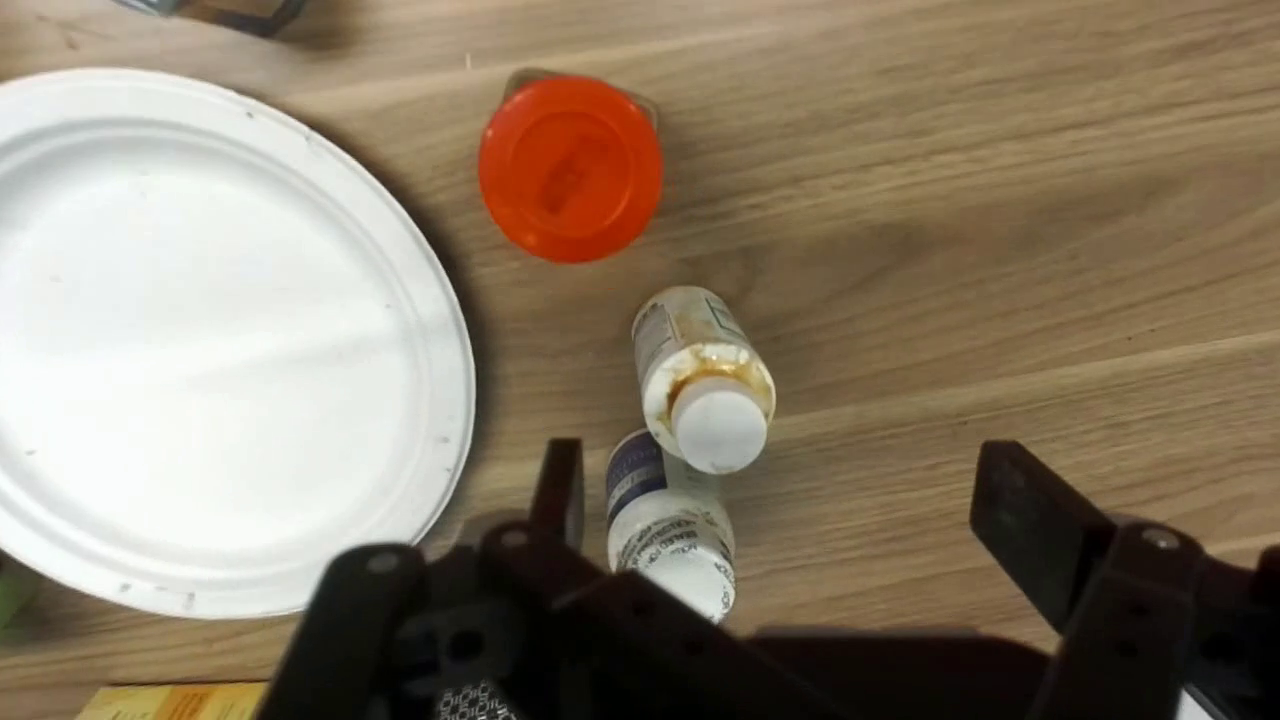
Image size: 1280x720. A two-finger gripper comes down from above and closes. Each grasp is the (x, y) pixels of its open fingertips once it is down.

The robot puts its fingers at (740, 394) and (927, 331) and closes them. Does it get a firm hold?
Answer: No

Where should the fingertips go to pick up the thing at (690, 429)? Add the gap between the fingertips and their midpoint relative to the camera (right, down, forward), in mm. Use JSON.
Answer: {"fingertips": [[610, 414], [794, 346]], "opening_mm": 63, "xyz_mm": [19, 5, 236]}

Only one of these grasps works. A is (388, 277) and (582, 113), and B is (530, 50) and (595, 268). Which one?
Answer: B

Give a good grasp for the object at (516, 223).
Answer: [[453, 125], [689, 196]]

